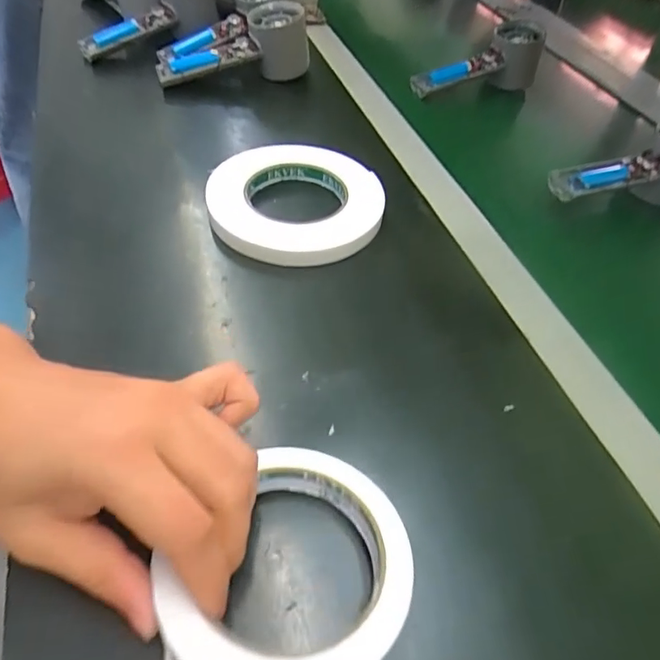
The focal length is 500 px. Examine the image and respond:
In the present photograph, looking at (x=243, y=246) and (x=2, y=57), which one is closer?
(x=243, y=246)

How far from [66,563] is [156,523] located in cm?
4.4

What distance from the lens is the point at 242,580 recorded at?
19.8 cm

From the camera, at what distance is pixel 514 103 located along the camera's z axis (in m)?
0.60

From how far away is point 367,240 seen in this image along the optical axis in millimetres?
370

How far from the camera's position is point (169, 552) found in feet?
0.58

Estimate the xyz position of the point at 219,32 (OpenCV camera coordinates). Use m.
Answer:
(-0.122, -0.329, 0.551)

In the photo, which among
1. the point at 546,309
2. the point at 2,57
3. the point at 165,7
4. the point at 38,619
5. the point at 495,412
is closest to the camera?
the point at 38,619

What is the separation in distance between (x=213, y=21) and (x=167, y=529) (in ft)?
1.91

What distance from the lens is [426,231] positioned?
378 mm

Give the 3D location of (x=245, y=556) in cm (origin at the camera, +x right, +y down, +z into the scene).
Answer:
(-3.4, 9.2, 20.1)

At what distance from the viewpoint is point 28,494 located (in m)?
0.18

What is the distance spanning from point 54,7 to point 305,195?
71.6 cm

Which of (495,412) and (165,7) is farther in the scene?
(165,7)

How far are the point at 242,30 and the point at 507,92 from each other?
12.14 inches

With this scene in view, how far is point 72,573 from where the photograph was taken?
0.19 m

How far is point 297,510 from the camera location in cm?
24.5

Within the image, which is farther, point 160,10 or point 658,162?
point 160,10

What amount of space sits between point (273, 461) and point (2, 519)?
11.0 cm

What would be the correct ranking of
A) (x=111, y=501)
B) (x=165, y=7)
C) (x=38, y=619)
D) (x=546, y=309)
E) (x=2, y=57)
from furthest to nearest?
(x=2, y=57) > (x=165, y=7) > (x=546, y=309) > (x=38, y=619) > (x=111, y=501)

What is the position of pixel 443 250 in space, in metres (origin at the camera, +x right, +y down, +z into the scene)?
(0.084, -0.059, 0.368)

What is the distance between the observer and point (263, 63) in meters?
0.51

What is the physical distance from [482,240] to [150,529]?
289 mm
